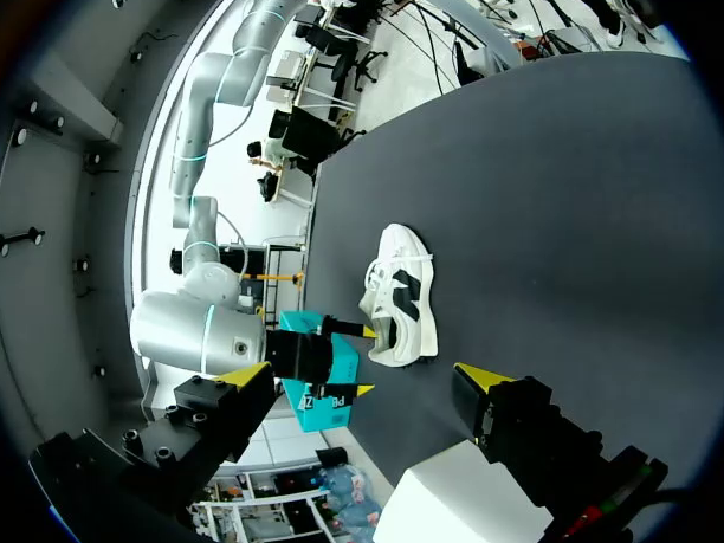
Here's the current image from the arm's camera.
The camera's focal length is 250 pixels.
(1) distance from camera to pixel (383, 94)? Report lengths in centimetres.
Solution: 213
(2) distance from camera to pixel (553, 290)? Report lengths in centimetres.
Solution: 26
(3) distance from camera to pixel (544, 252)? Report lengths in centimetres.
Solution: 28
